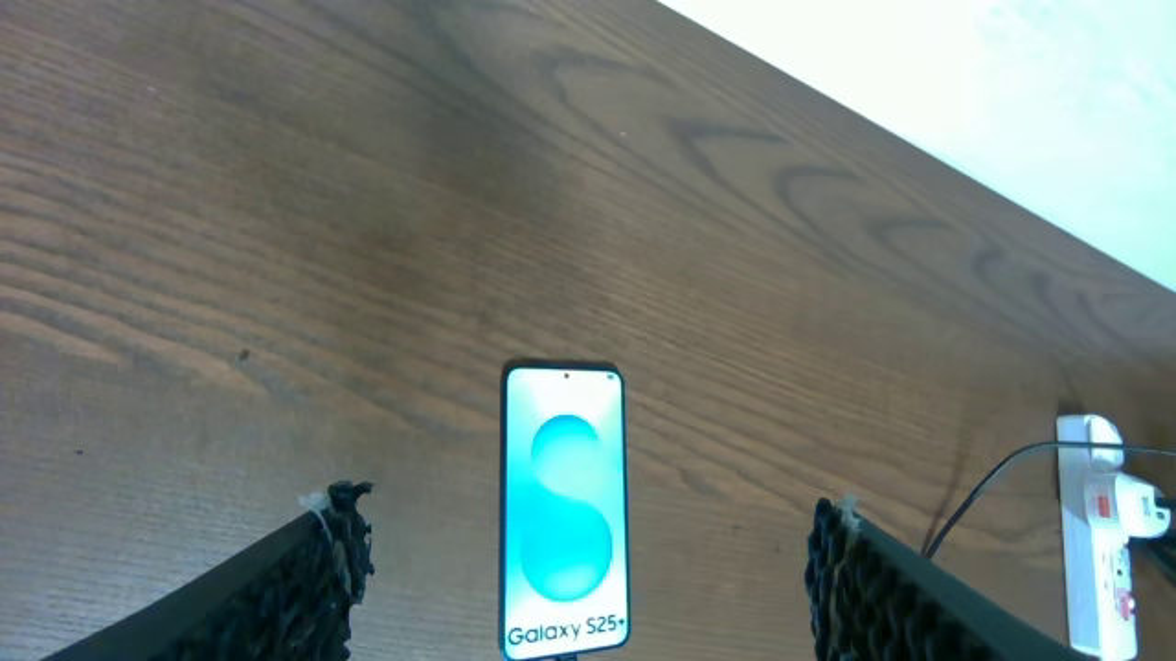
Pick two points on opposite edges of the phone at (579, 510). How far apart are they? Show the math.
True span ≈ 7.4 cm
Edge pixels: (500, 510), (625, 510)
Span in the image = 625 − 500 = 125 px
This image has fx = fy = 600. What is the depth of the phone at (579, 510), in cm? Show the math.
Depth = focal length × true span / span in the image = 600 × 7.4 / 125 = 35.5 cm
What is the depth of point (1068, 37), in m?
0.419
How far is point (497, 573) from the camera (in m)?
0.320
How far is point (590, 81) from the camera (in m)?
0.407
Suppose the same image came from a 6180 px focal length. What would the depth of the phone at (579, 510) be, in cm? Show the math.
Depth = focal length × true span / span in the image = 6180 × 7.4 / 125 = 365.9 cm
